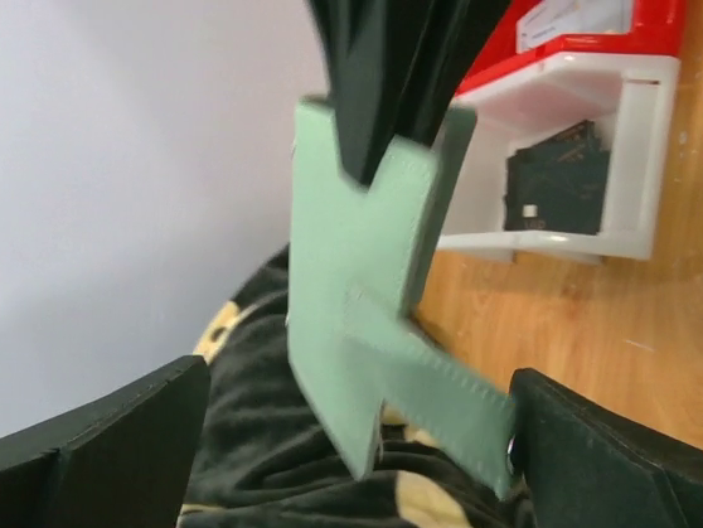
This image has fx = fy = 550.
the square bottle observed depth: Not found.
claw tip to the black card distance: 0.304 metres.
